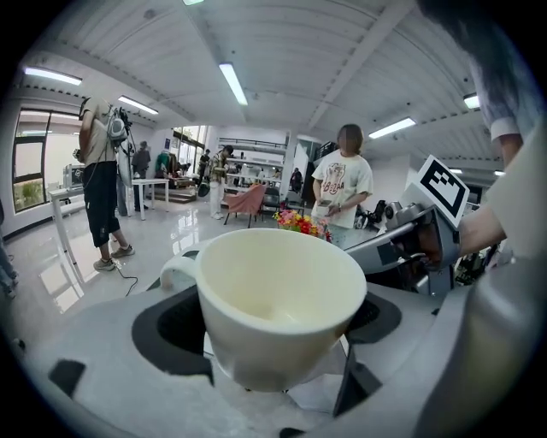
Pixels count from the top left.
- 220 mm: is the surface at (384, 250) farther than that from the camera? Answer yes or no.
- no
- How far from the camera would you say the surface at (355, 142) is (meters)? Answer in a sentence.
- From where the picture was taken, the surface at (355, 142) is about 0.866 m away.
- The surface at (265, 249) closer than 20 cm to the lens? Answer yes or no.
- yes
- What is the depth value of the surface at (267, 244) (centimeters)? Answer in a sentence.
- The z-distance from the camera to the surface at (267, 244) is 10.6 cm.
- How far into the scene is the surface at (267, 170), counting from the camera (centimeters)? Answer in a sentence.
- The distance between the lens and the surface at (267, 170) is 361.0 cm.
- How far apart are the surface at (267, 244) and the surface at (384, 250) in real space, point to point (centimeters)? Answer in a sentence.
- Taking depth into account, the surface at (267, 244) and the surface at (384, 250) are 11.2 cm apart.
